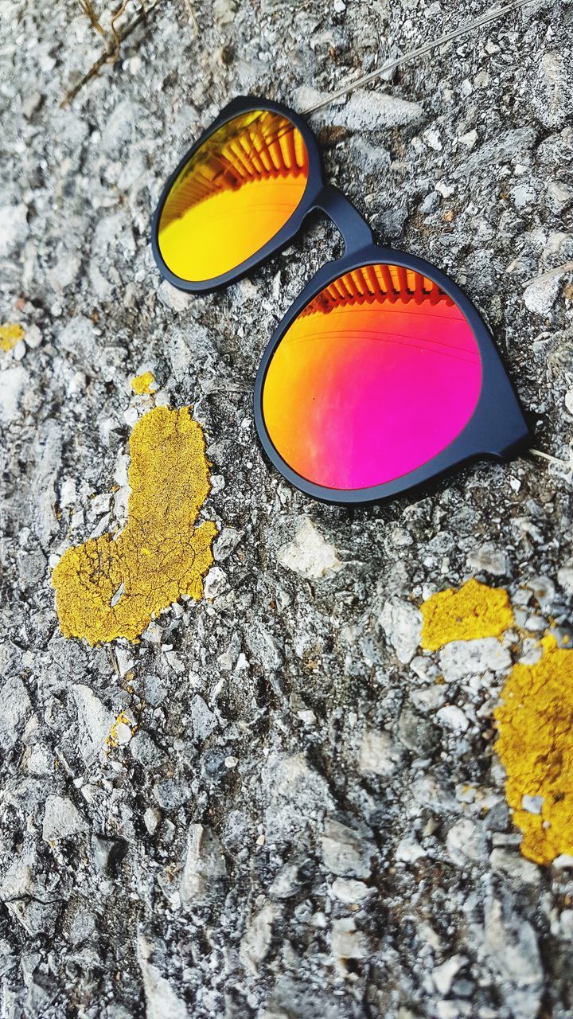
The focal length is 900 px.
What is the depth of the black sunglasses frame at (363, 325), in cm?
18.2
